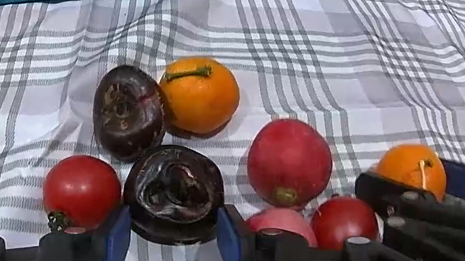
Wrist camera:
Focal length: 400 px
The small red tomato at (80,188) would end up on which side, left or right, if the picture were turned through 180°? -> right
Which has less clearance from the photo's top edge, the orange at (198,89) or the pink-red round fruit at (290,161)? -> the orange
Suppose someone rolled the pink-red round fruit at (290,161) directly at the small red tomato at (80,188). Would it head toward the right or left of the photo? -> left
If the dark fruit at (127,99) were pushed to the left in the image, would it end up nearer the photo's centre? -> no
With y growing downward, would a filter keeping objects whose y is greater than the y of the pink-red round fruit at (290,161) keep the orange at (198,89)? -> no
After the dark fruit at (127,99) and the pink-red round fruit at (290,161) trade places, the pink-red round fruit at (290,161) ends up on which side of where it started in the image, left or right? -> left
